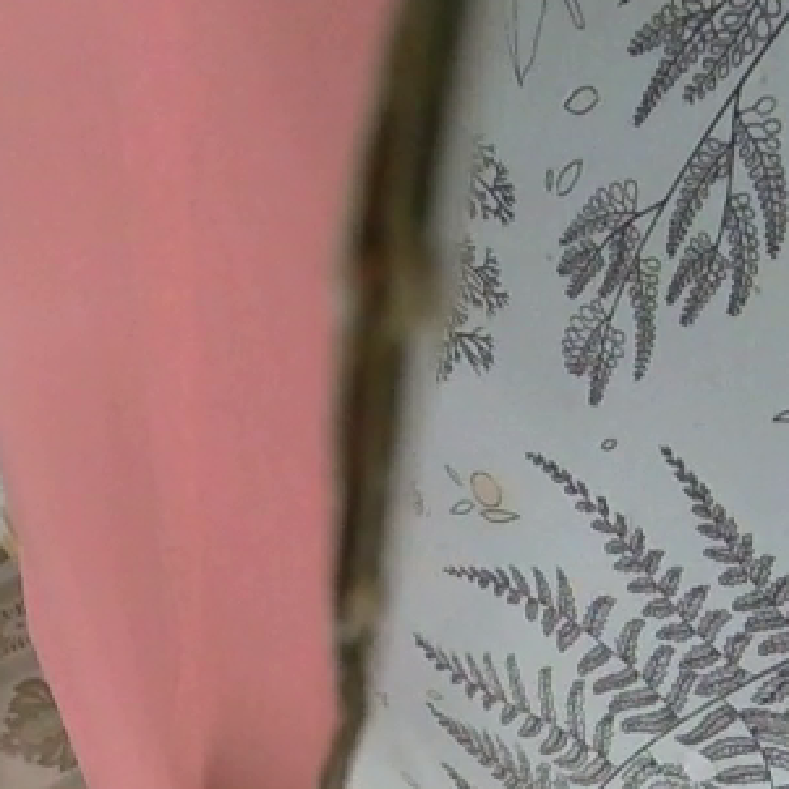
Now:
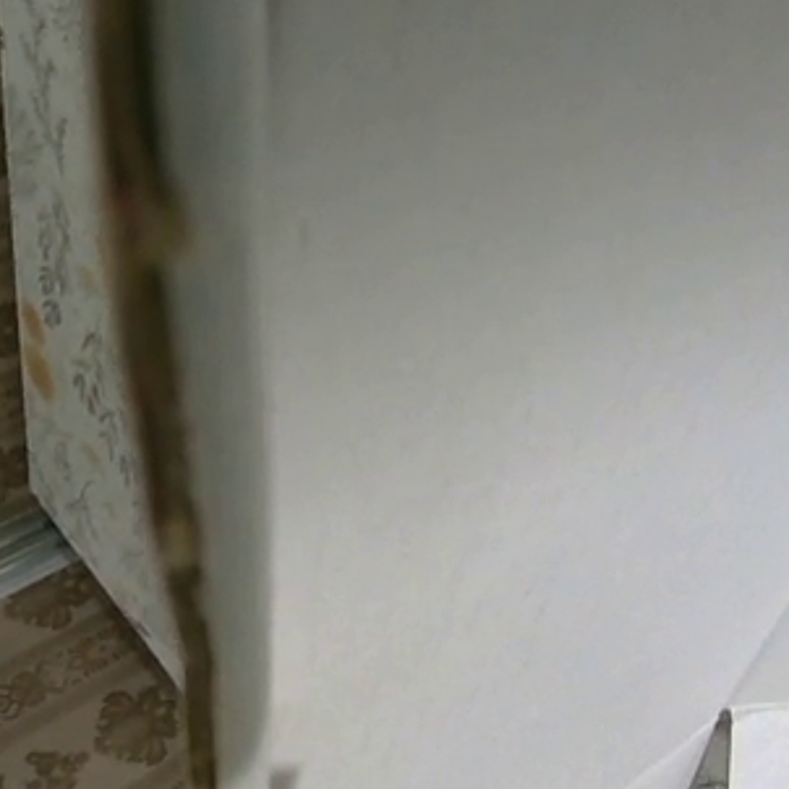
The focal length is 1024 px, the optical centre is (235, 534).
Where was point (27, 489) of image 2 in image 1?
out of view
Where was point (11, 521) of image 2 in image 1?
out of view
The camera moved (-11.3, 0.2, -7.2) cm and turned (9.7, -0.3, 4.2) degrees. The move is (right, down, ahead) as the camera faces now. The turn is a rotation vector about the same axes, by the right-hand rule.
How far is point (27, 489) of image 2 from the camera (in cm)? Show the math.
Match in image 1: out of view, so can't triangulate
Depth by eye ~ 82.8 cm
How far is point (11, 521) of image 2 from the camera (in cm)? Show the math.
Match in image 1: out of view, so can't triangulate
Depth by eye ~ 83.4 cm
